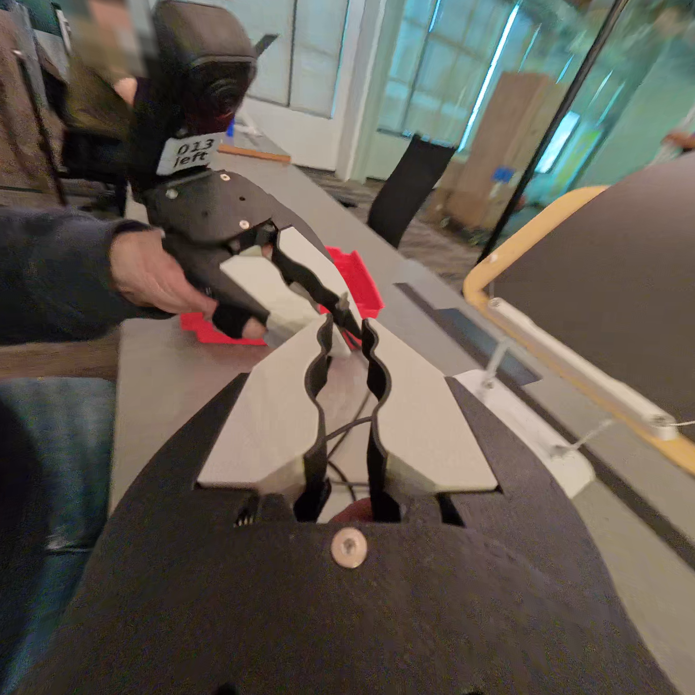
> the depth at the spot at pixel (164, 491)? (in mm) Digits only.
62
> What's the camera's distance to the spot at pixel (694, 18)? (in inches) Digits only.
112.6
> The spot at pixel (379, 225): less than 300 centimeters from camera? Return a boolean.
True
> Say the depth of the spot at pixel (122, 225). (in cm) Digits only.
21.6
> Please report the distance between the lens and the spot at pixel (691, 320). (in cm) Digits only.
29.0
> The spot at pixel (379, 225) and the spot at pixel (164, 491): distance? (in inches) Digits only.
57.7
